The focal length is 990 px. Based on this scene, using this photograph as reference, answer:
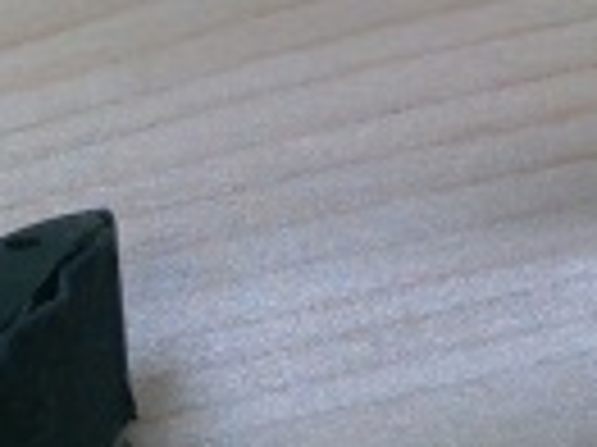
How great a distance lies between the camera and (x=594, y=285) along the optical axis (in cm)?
11.1

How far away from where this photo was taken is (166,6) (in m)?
0.133

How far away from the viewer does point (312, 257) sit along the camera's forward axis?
0.114 meters

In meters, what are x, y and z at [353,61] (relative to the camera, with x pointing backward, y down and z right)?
(-0.127, -0.021, 0.007)

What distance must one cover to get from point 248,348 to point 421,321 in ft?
0.064

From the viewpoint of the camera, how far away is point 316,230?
116 millimetres

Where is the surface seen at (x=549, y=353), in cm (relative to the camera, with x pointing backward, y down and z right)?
(-10.7, 1.4, 2.8)

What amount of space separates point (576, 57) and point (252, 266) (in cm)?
5.1

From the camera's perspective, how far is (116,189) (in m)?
0.120

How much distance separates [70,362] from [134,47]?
0.198 feet

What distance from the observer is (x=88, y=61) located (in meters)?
0.129

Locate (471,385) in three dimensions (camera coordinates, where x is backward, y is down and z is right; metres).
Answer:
(-0.106, 0.018, 0.019)

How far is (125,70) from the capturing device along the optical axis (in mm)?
128

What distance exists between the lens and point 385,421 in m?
0.105

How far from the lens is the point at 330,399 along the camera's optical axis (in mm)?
106

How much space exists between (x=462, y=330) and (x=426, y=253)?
0.010m

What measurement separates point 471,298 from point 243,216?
28mm
